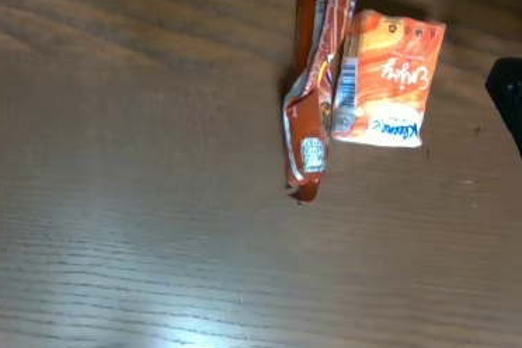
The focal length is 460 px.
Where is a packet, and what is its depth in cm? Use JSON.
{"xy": [392, 48], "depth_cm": 25.7}
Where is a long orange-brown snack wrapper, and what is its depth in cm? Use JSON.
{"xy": [326, 0], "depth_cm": 24.6}
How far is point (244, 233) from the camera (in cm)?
30.3
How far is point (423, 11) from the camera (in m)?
0.29
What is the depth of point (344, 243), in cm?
31.4
